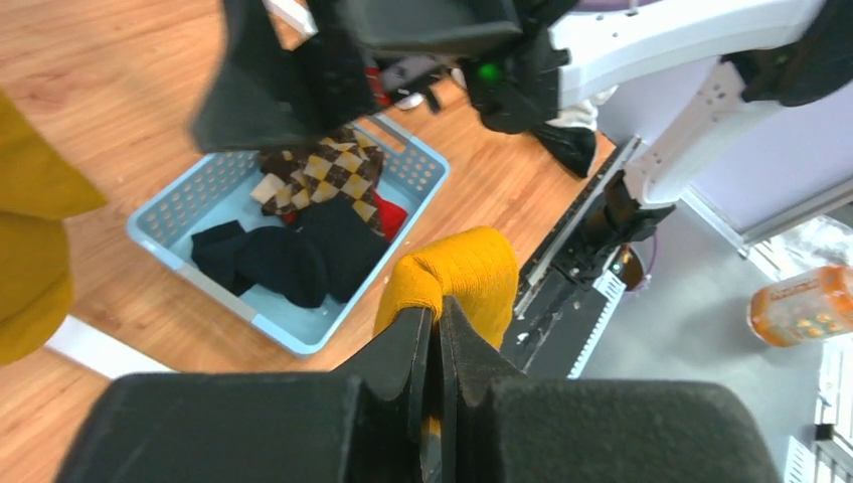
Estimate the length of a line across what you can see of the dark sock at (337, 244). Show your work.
True span: about 10.0 cm
Opposite edges: (305, 208), (366, 276)
Apparent span = sqrt((366 - 305)^2 + (276 - 208)^2) = 91 px
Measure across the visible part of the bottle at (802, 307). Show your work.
True span: about 10.0 cm
Opposite edges: (795, 277), (811, 340)
Apparent span = sqrt((811 - 795)^2 + (340 - 277)^2) = 65 px
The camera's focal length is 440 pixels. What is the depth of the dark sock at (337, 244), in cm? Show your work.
Depth = focal length * true span / apparent span = 440 * 10.0 / 91 = 48.4 cm
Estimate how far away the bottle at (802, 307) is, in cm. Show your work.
Depth = focal length * true span / apparent span = 440 * 10.0 / 65 = 67.7 cm
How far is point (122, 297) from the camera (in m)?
0.427
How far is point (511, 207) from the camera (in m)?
0.667
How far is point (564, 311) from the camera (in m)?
0.611
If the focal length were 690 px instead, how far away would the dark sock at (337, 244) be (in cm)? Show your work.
Depth = focal length * true span / apparent span = 690 * 10.0 / 91 = 75.8 cm
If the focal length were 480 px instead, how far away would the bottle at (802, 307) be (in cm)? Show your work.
Depth = focal length * true span / apparent span = 480 * 10.0 / 65 = 73.8 cm
